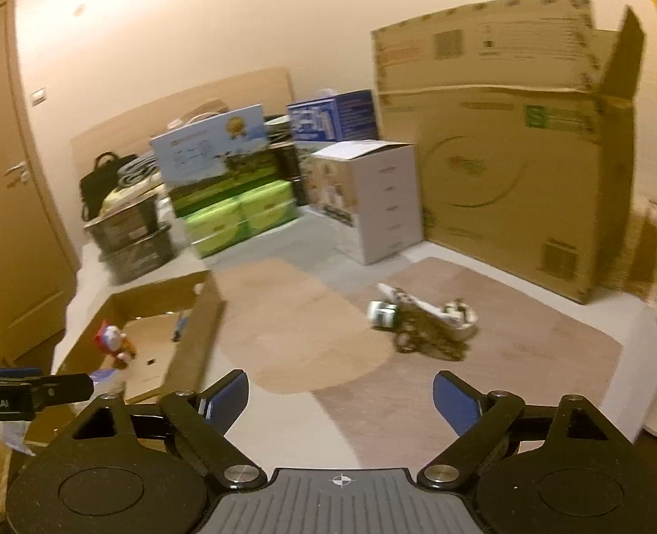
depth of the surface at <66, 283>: 1.566 m
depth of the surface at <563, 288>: 0.388 m
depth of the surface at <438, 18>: 0.384 m
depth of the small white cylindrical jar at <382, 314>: 0.411 m
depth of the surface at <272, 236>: 0.764 m
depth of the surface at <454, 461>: 0.057 m
